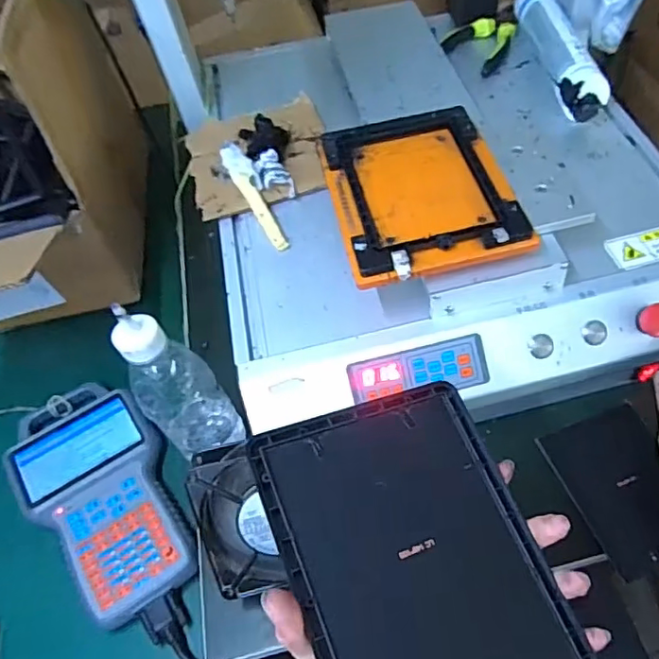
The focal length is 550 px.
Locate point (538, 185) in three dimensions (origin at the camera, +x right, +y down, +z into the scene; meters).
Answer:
(0.189, -0.127, 0.492)

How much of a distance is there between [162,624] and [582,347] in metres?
0.435

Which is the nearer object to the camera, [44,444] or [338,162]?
[338,162]

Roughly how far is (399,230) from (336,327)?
0.324 ft

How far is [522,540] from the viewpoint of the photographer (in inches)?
10.13

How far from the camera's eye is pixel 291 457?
27.1 cm

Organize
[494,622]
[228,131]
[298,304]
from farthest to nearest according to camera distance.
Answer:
[228,131]
[298,304]
[494,622]

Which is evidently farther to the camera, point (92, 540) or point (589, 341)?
point (92, 540)

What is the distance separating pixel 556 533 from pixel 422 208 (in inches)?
12.48

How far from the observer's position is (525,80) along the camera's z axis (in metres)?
0.676

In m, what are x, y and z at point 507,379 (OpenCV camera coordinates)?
(0.154, 0.044, 0.460)

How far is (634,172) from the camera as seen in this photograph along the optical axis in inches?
22.05

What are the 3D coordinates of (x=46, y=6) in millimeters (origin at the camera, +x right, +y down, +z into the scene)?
(-273, -316, 635)

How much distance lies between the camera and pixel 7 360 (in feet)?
2.309

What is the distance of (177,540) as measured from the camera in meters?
0.504

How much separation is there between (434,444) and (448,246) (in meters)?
0.210

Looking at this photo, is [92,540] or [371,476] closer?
[371,476]

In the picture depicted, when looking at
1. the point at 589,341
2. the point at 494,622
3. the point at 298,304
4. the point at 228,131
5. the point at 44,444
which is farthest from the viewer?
the point at 228,131

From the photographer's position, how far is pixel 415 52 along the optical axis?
69.1 cm

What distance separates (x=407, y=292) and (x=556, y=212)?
145mm

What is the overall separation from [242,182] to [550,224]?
307 millimetres

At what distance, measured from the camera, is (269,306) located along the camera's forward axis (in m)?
0.516

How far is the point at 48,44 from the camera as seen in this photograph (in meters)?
0.615
